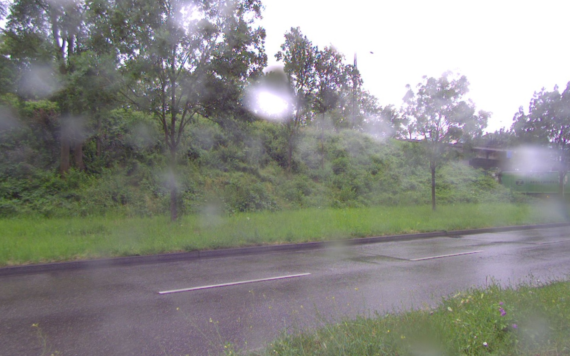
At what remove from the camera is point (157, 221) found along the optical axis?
12632 millimetres

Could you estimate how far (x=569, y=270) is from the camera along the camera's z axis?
680 cm

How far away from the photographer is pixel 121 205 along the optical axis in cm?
1498

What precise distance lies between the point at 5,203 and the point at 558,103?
111 feet

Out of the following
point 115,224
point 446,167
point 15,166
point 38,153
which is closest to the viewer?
point 115,224

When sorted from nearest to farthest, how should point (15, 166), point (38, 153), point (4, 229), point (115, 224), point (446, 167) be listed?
point (4, 229)
point (115, 224)
point (15, 166)
point (38, 153)
point (446, 167)

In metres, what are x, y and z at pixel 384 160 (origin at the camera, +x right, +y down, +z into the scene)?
(7.33, -1.24, 29.24)

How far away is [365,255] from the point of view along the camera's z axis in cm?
1330

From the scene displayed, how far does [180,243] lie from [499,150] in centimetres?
5308

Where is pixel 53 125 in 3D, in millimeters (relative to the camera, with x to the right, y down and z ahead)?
(-11824, -2560, 18925)

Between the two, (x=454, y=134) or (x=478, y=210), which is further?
(x=478, y=210)

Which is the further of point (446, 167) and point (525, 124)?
point (446, 167)

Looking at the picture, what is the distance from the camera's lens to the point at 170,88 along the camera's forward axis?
13193mm

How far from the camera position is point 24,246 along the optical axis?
8.02 meters

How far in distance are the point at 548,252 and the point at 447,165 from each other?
2607cm

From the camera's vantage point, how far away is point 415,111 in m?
21.3

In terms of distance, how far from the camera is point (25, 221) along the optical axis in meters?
11.7

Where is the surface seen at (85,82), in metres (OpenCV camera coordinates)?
(-5.14, -2.38, 9.63)

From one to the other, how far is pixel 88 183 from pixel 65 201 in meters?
2.26

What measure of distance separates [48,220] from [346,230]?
975cm

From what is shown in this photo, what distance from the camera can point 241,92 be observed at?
1138 centimetres

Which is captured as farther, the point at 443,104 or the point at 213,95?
the point at 443,104

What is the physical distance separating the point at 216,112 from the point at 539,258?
33.4 ft
